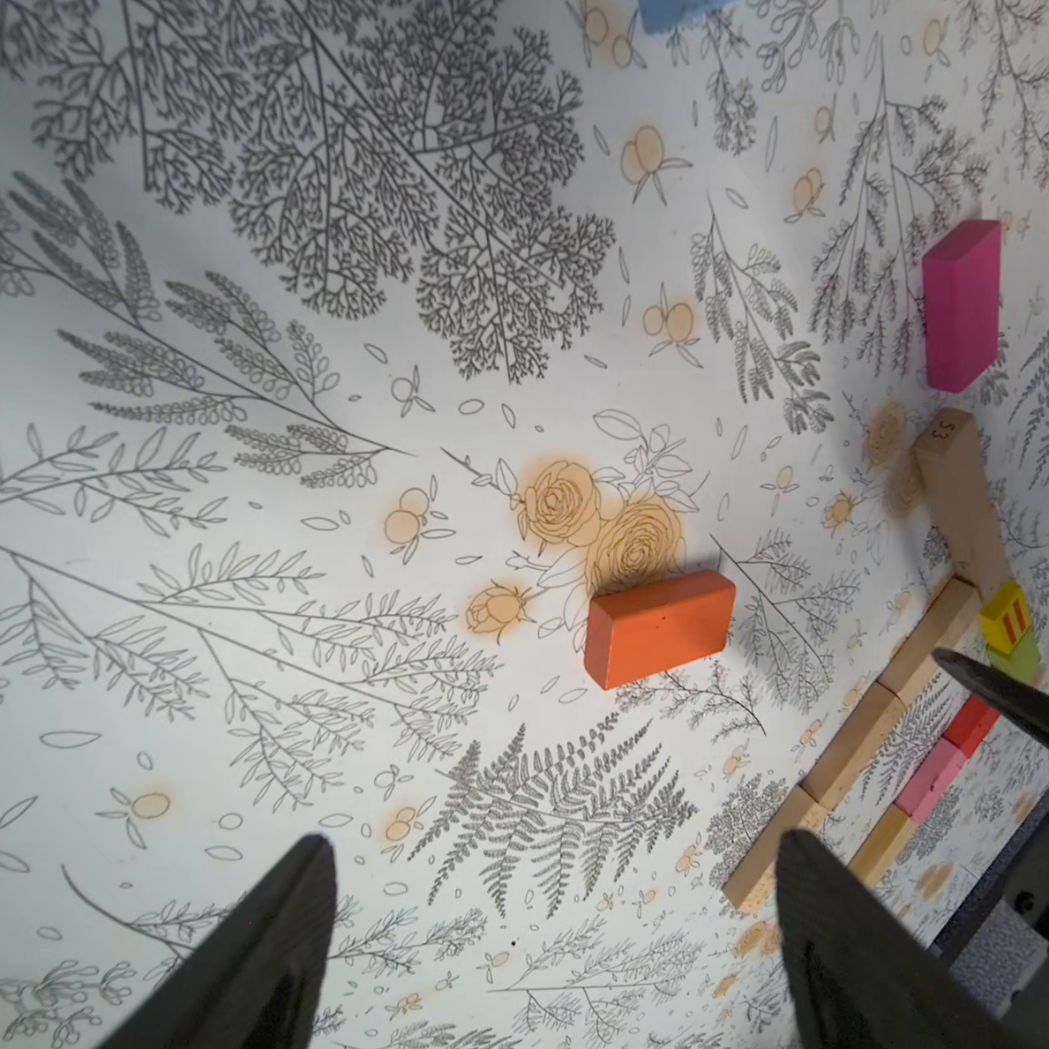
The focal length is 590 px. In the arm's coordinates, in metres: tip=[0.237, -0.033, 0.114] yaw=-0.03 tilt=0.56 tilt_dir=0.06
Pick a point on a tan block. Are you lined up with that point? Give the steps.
Tan block: pixel (747, 887)
Going straight down, the gripper lands at: (367, 583)
Error right in the picture ≈ 0.187 m
Error up in the picture ≈ -0.239 m
Picture right, in the arm's axes = (cos(yaw), sin(yaw)) = (cos(-0.03), sin(-0.03)) = (1.000, -0.030)
Picture up, in the arm's axes = (-sin(yaw), cos(yaw)) = (0.030, 1.000)
Move = error right × picture right + error up × picture up = 0.187 × (1.000, -0.030) + (-0.239) × (0.030, 1.000) = (0.180, -0.245) m
Target = tip + move = (0.237, -0.033) + (0.180, -0.245) = (0.417, -0.278) m
Distance to move = √(0.180² + (-0.245)²) = 0.304 m
Lined up (within 0.02 m)? 0.304 ≥ 0.02, so no
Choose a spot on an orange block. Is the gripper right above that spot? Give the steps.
Orange block: pixel (659, 625)
Going straight down, the gripper lands at: (367, 583)
Error right in the picture ≈ 0.097 m
Error up in the picture ≈ -0.037 m
Picture right, in the arm's axes = (cos(yaw), sin(yaw)) = (cos(-0.03), sin(-0.03)) = (1.000, -0.030)
Picture up, in the arm's axes = (-sin(yaw), cos(yaw)) = (0.030, 1.000)
Move = error right × picture right + error up × picture up = 0.097 × (1.000, -0.030) + (-0.037) × (0.030, 1.000) = (0.096, -0.040) m
Target = tip + move = (0.237, -0.033) + (0.096, -0.040) = (0.333, -0.073) m
Distance to move = √(0.096² + (-0.040)²) = 0.104 m
Lined up (within 0.02 m)? 0.104 ≥ 0.02, so no
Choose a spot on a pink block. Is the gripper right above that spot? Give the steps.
Pink block: pixel (959, 265)
Going straight down, the gripper lands at: (367, 583)
Error right in the picture ≈ 0.233 m
Error up in the picture ≈ 0.075 m
Picture right, in the arm's axes = (cos(yaw), sin(yaw)) = (cos(-0.03), sin(-0.03)) = (1.000, -0.030)
Picture up, in the arm's axes = (-sin(yaw), cos(yaw)) = (0.030, 1.000)
Move = error right × picture right + error up × picture up = 0.233 × (1.000, -0.030) + 0.075 × (0.030, 1.000) = (0.235, 0.068) m
Target = tip + move = (0.237, -0.033) + (0.235, 0.068) = (0.472, 0.035) m
Distance to move = √(0.235² + 0.068²) = 0.245 m
Lined up (within 0.02 m)? 0.245 ≥ 0.02, so no
